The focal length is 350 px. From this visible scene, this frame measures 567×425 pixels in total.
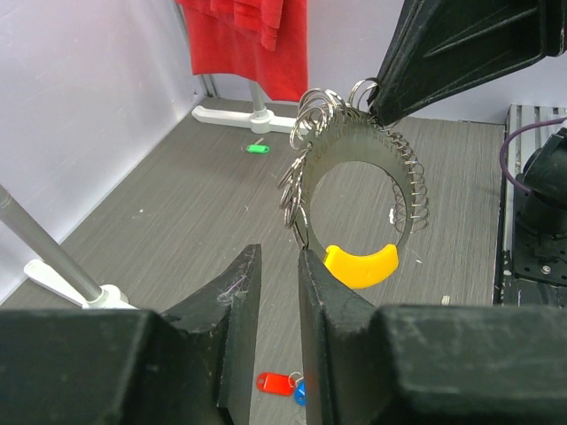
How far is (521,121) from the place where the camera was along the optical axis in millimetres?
648

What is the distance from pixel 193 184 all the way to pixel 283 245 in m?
0.247

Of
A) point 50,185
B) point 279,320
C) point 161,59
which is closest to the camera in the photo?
point 279,320

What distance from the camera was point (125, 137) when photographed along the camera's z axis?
0.747m

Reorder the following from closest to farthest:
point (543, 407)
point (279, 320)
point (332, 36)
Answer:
point (543, 407) → point (279, 320) → point (332, 36)

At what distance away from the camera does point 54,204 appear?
637mm

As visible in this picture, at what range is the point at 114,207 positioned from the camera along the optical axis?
2.222 ft

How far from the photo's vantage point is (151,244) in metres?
0.595

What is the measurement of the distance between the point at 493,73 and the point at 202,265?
18.47 inches

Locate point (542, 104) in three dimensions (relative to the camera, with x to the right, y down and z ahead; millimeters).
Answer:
(501, -213, 663)

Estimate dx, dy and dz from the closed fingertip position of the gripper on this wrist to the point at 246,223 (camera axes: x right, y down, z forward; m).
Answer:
(-0.060, -0.001, 0.442)

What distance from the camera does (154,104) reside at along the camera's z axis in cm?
80.0

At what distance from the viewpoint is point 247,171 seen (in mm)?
684

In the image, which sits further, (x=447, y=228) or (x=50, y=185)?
(x=50, y=185)

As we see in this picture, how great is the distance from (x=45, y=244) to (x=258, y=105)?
479 mm

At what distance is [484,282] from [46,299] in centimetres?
65.3

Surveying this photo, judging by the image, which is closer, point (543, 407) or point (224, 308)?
point (543, 407)

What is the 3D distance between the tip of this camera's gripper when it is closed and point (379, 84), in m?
0.102

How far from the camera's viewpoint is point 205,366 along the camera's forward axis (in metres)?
0.055

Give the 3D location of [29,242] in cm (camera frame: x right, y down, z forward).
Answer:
(-28.7, 3.2, 38.8)

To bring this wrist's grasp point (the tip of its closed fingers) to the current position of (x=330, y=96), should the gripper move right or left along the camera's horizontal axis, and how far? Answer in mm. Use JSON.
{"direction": "right", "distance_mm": 23}

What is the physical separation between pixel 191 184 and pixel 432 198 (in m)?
0.442

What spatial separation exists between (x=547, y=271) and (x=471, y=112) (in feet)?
1.270

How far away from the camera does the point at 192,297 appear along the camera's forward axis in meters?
0.091

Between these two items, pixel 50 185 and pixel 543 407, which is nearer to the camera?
pixel 543 407

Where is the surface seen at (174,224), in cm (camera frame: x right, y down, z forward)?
(-19.4, 1.9, 61.8)

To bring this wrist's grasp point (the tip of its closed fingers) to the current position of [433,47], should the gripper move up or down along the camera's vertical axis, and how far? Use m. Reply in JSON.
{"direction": "up", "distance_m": 0.095}
